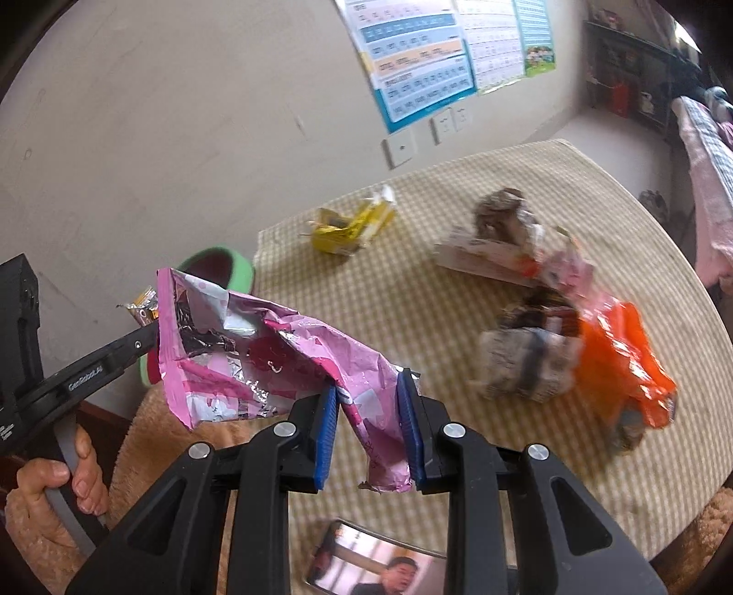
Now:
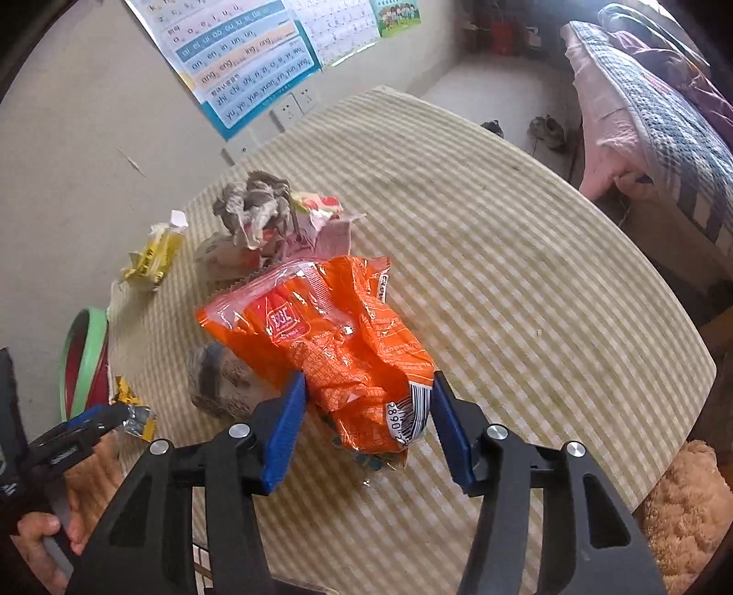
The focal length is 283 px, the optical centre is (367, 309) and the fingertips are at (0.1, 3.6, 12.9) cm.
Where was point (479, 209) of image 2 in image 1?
[654, 282]
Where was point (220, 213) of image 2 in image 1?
[487, 214]
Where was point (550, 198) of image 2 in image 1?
[689, 285]
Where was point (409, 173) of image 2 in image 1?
[611, 237]
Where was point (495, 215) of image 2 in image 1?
[662, 289]
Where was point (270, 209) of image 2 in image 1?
[541, 232]
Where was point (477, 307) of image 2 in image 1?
[653, 351]
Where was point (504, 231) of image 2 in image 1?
[667, 303]
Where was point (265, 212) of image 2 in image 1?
[538, 233]
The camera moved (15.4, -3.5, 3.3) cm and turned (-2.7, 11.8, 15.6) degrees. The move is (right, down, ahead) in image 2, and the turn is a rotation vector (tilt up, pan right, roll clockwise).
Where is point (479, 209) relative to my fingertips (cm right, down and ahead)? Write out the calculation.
Match in image 1: (654, 282)
Lens distortion: too large to triangulate
Estimated depth ~ 19.5 cm
Right of the camera ~ 8.7 cm
Down from the camera ~ -7.7 cm
Offset = (right, down, depth) - fingertips = (8.7, -7.7, 19.5) - (0.1, 3.6, 12.9) = (8.6, -11.3, 6.6) cm
Between the fingers? no
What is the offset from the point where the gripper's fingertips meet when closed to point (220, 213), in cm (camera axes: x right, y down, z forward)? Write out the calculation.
Match in image 1: (487, 214)
Lens distortion: too large to triangulate
Estimated depth ~ 19.6 cm
Right of the camera ~ -11.8 cm
Down from the camera ~ -7.8 cm
Offset = (right, down, depth) - fingertips = (-11.8, -7.8, 19.6) - (0.1, 3.6, 12.9) = (-11.9, -11.4, 6.7) cm
Between the fingers? no
